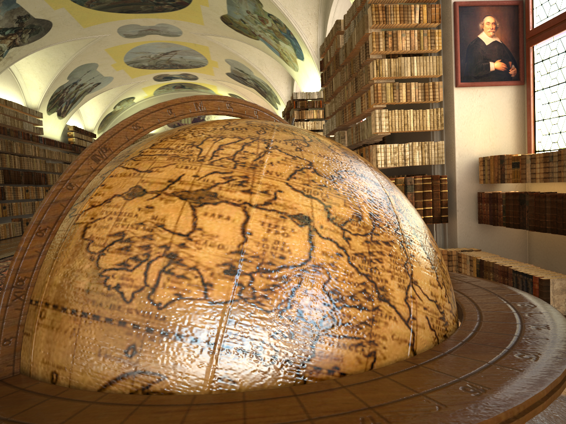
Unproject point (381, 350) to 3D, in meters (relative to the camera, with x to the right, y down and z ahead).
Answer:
(0.14, 0.18, 0.70)

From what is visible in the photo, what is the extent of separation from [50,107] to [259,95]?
32.3 ft

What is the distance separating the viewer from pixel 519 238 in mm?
6110

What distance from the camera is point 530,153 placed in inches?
229

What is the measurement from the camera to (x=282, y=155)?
2.65 ft

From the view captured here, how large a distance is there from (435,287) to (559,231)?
4334 millimetres

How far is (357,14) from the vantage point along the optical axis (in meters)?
6.99

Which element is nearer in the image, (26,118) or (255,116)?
(255,116)

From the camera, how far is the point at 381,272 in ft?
2.42

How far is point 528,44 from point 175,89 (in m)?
26.6

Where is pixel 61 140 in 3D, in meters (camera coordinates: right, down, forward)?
(-11.03, -4.04, 24.35)

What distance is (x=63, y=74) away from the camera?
2026 centimetres

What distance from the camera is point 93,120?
92.3ft

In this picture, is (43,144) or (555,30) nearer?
(555,30)

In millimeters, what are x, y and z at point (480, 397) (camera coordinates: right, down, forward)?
(232, 206, 575)

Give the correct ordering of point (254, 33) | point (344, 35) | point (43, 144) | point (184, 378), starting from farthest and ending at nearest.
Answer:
point (43, 144)
point (254, 33)
point (344, 35)
point (184, 378)

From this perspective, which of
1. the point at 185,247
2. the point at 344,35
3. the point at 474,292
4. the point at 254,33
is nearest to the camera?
the point at 185,247

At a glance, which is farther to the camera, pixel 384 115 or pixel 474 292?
pixel 384 115

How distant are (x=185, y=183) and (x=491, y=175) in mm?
5469

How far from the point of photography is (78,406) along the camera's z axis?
606 millimetres

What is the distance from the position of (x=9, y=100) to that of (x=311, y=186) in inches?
781

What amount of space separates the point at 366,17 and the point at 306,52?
8296mm

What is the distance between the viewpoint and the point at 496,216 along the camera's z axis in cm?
556
